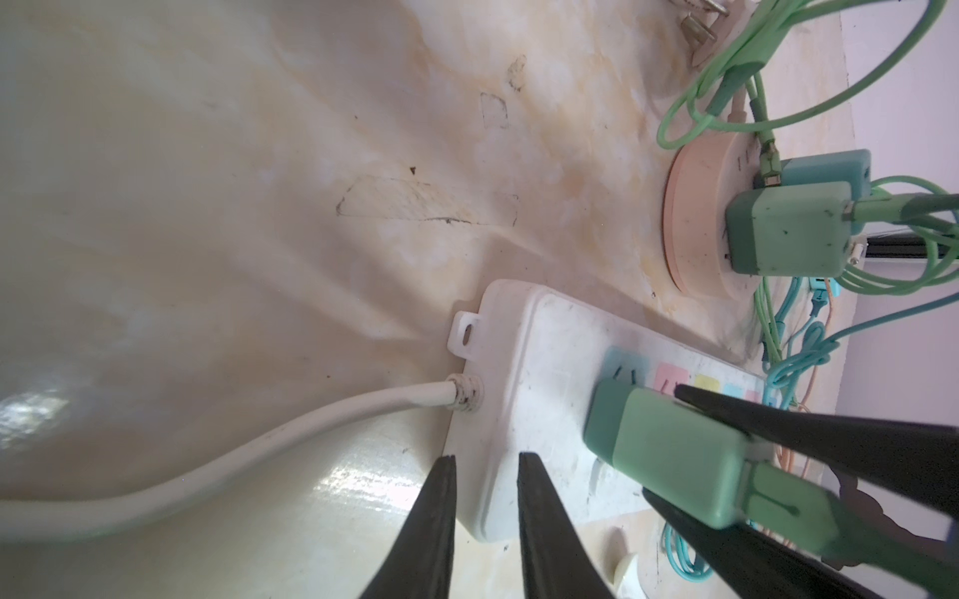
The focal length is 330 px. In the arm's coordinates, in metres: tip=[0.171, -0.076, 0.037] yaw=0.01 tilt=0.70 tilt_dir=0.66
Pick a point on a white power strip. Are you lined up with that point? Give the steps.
White power strip: pixel (541, 344)
Spot straight below the gripper: (429, 429)
Gap right in the image ≈ 0.025 m
Gap up in the image ≈ 0.032 m
Image right, in the arm's axes = (cos(yaw), sin(yaw)) = (cos(0.01), sin(0.01)) = (1.000, 0.010)
Image up, in the arm's axes = (-sin(yaw), cos(yaw)) = (-0.010, 1.000)
Move = gap right × image right + gap up × image up = 0.025 × (1.000, 0.010) + 0.032 × (-0.010, 1.000) = (0.025, 0.032) m
Goal = tip + move = (0.171, -0.076) + (0.025, 0.032) = (0.196, -0.044) m
Distance to move = √(0.025² + 0.032²) = 0.041 m
Lined up (within 0.02 m)? 0.041 ≥ 0.02, so no
